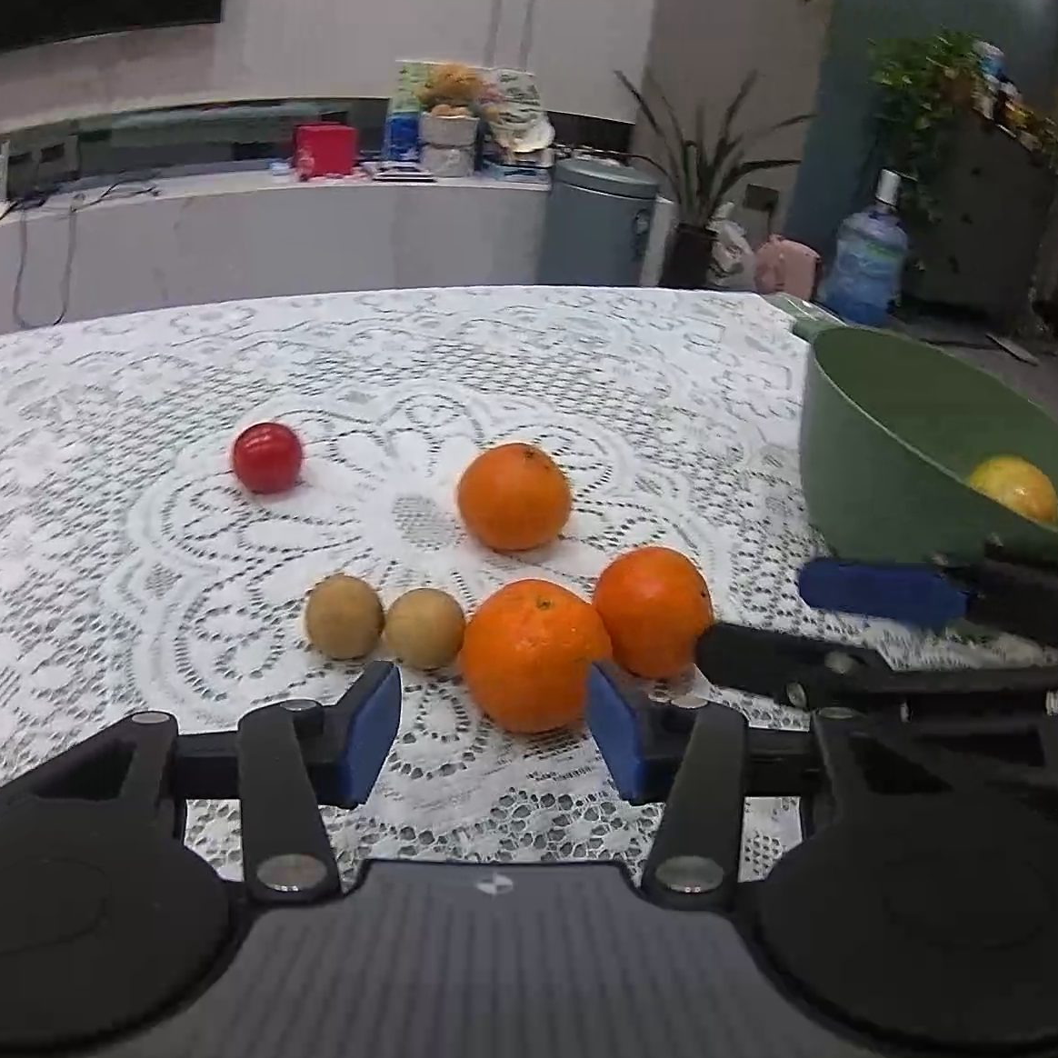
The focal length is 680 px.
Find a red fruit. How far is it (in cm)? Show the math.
Position in the image: (265, 455)
Endpoints: (267, 421), (267, 494)
Apparent span = 494 - 421 = 73 px
Real span ≈ 3.1 cm
Depth = focal length * real span / apparent span = 680 * 3.1 / 73 = 28.9 cm
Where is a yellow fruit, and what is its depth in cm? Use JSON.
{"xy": [1015, 490], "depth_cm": 26.6}
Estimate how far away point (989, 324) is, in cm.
268.9
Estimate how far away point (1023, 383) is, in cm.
209.6
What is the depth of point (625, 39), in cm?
159.0
